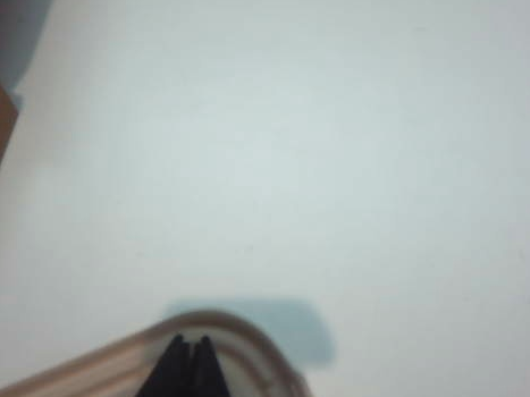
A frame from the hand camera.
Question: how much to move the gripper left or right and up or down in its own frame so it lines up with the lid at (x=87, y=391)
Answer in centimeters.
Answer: left: 6.6; down: 14.2

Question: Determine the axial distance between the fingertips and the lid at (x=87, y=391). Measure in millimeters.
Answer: 88

